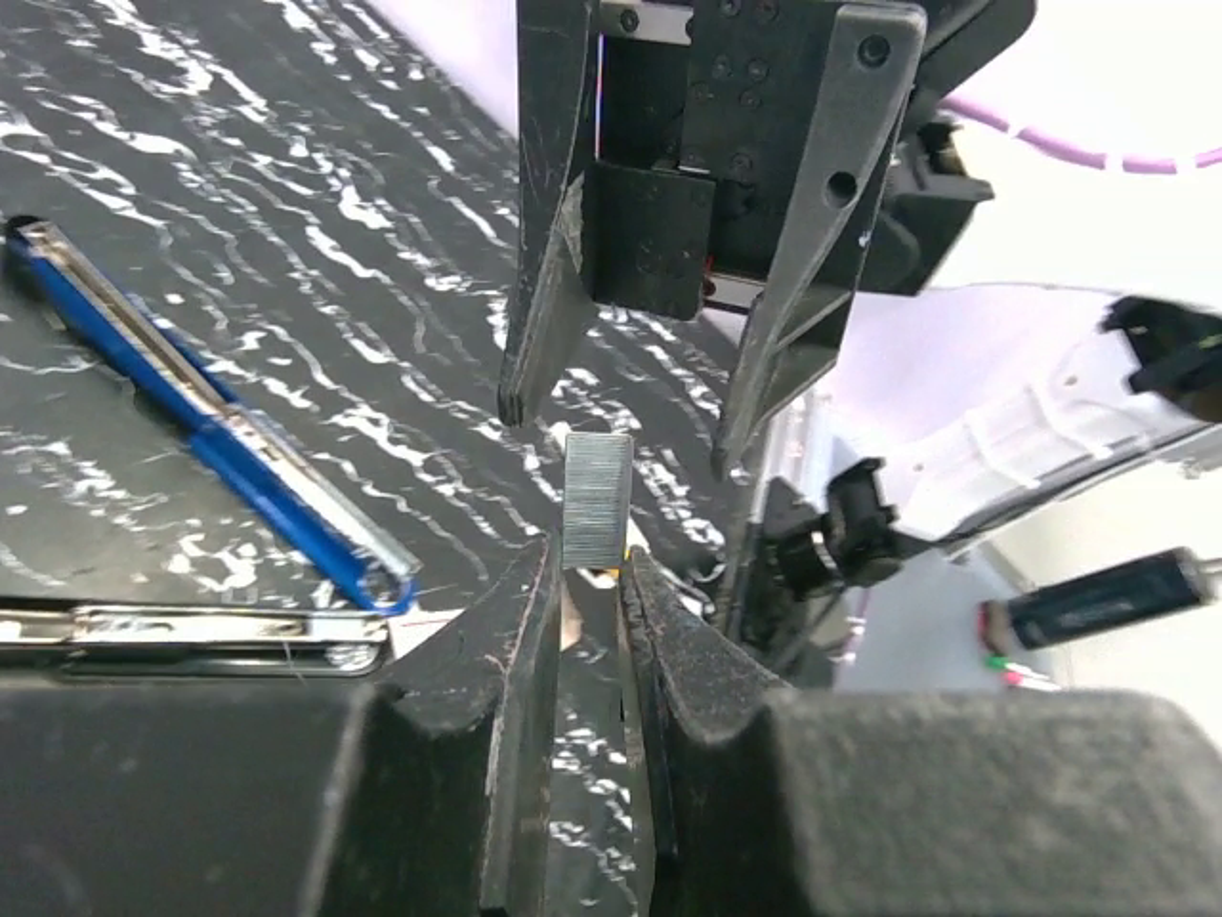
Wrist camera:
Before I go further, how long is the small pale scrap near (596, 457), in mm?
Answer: 26 millimeters.
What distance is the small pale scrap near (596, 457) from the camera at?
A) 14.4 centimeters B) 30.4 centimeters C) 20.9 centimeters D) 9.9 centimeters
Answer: A
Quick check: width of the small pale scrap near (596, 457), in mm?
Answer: 12 millimeters.
